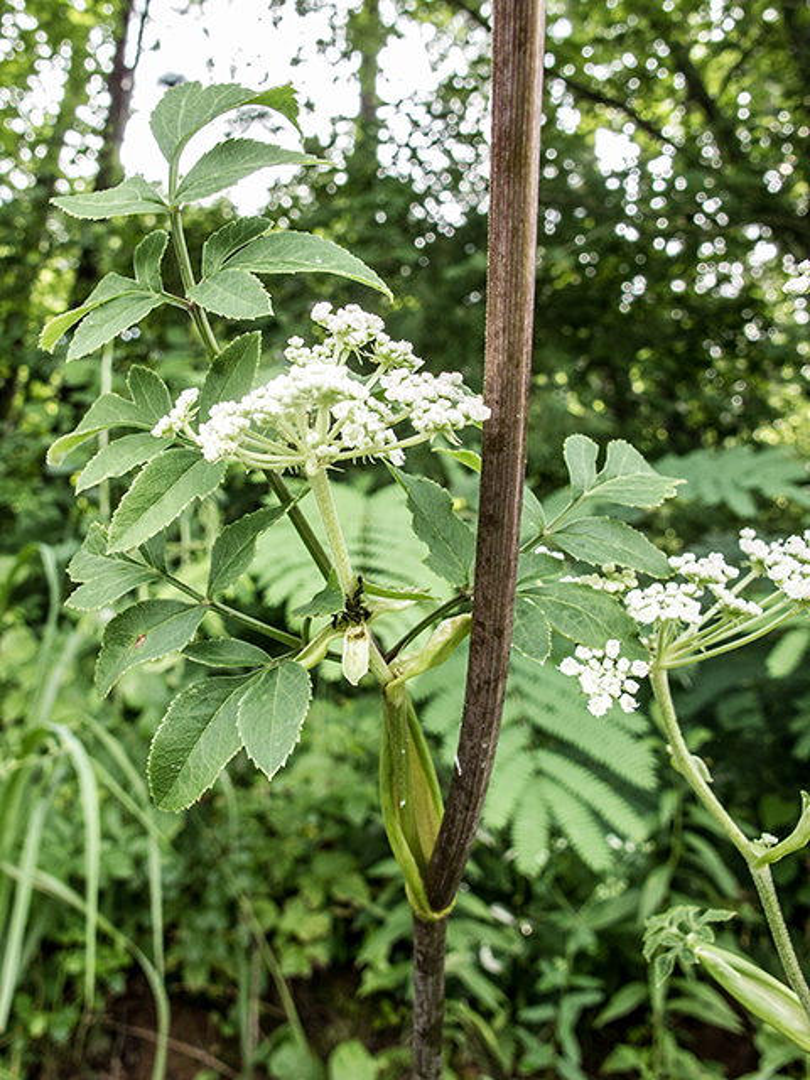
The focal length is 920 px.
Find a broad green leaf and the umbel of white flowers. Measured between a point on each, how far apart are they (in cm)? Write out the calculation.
Broad green leaf: at (302, 259), depth ≈ 32.4 cm
Umbel of white flowers: at (331, 402), depth ≈ 31.5 cm
Gap across the image ≈ 5.3 cm
Depth gap = 32.4 − 31.5 = 0.9 cm
Distance = √(gap across the image² + depth gap²) = √(5.3² + 0.9²) = 5.4 cm
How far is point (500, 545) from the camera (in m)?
0.313
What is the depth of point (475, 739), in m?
0.336
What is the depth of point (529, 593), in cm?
36.6
